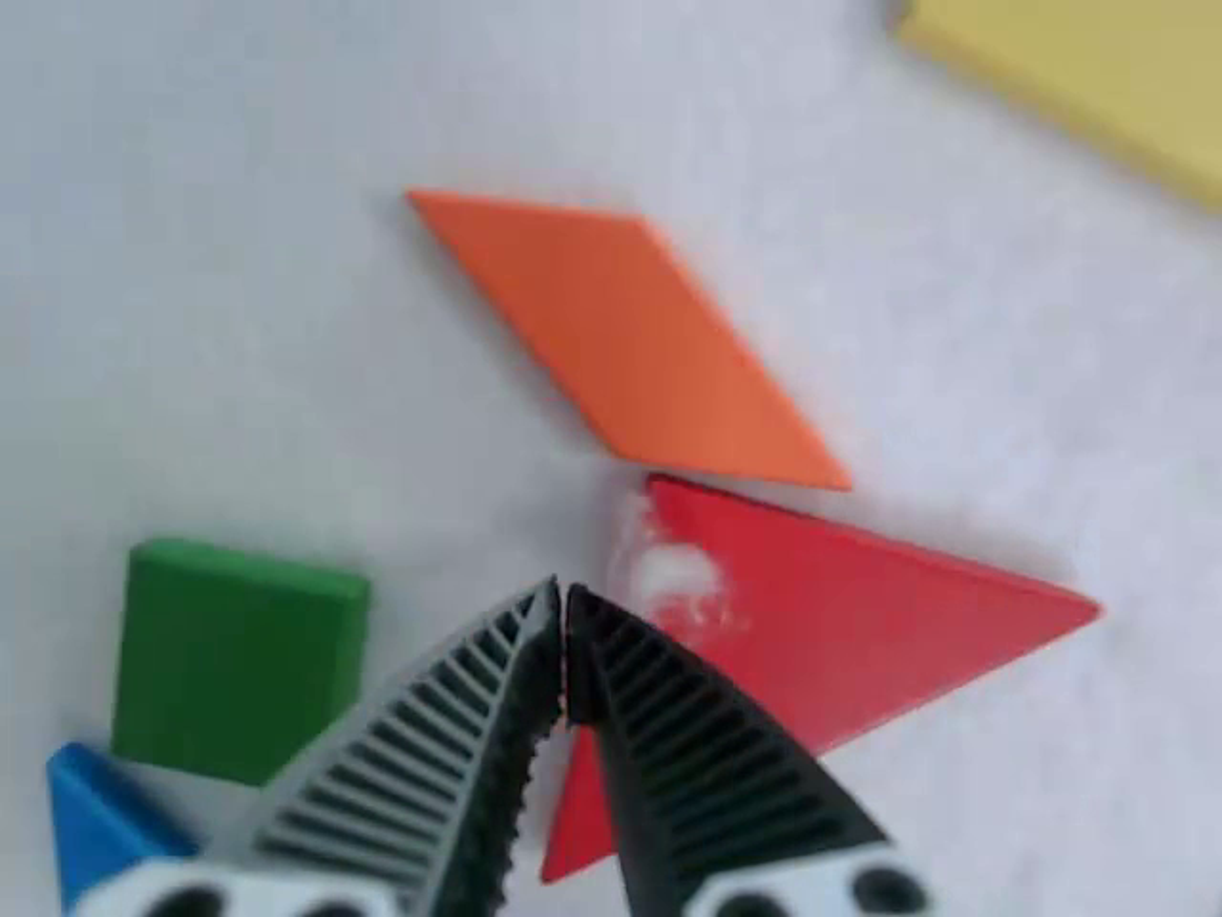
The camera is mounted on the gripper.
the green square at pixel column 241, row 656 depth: 0.13 m
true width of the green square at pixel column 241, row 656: 0.04 m
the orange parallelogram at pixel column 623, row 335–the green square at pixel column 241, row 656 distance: 0.08 m
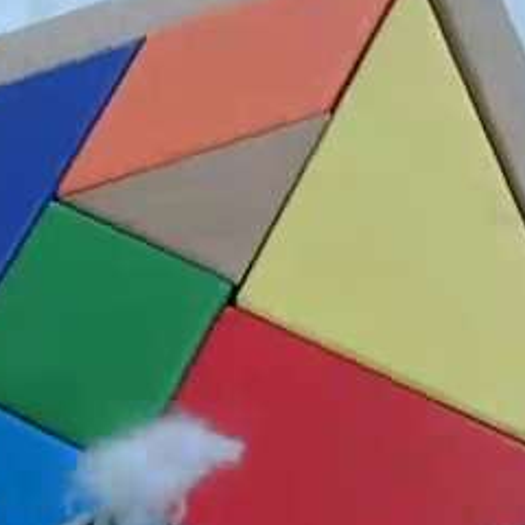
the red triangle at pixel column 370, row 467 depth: 0.16 m
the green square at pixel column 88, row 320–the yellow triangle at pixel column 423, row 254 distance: 0.06 m
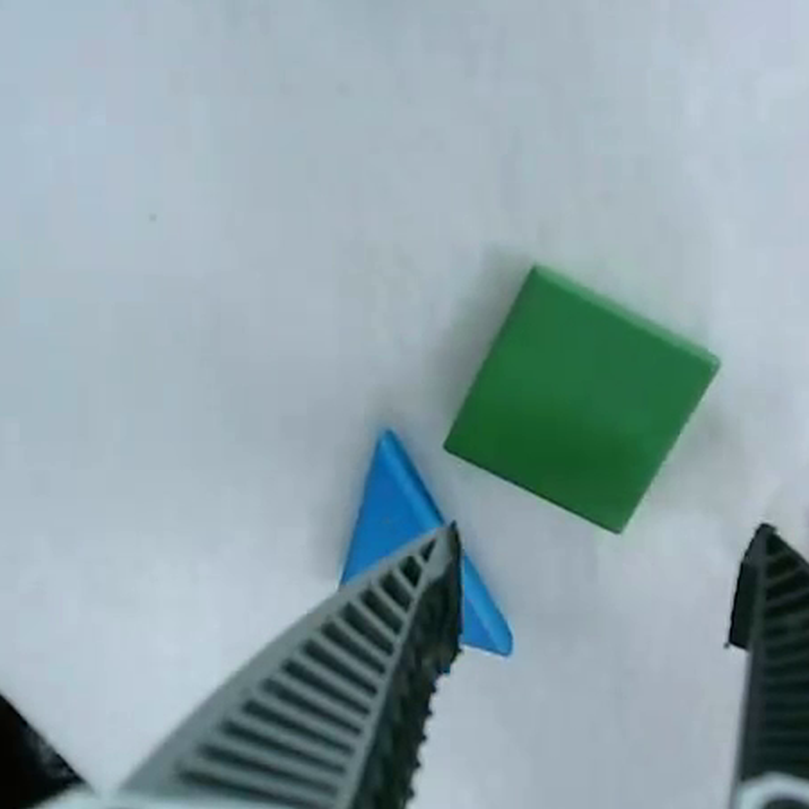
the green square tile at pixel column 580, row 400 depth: 0.14 m
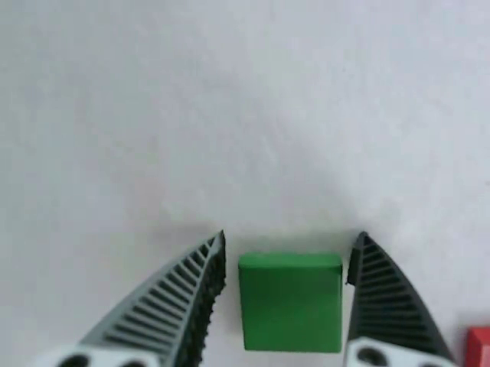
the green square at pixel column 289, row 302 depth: 0.12 m
